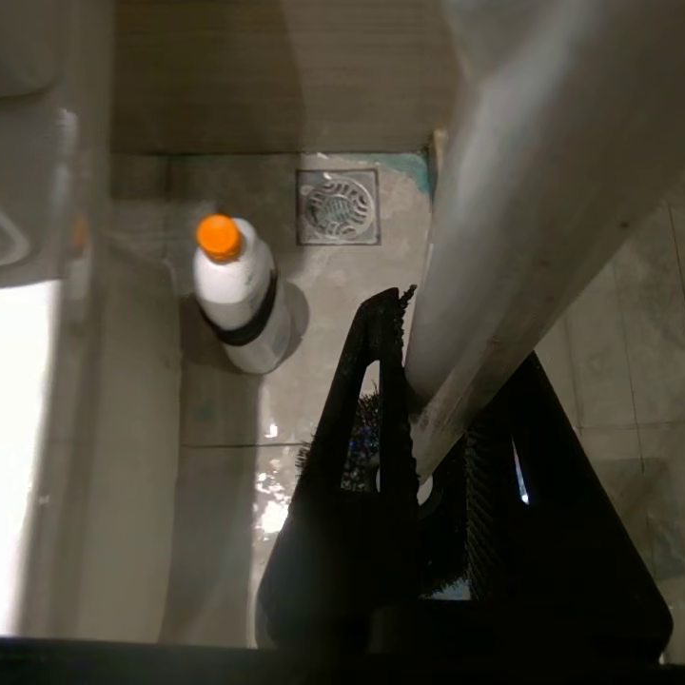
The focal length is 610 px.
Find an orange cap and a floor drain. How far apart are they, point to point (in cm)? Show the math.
Orange cap: pixel (219, 238), depth ≈ 45.8 cm
Floor drain: pixel (337, 206), depth ≈ 77.3 cm
Difference in the image plane ≈ 11.6 cm
Depth difference = 77.3 - 45.8 = 31.5 cm
Straight-line distance = √(difference in the image plane² + depth difference²) = √(11.6² + 31.5²) = 33.6 cm
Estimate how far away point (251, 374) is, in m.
0.704
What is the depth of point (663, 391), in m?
0.715
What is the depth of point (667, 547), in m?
0.663
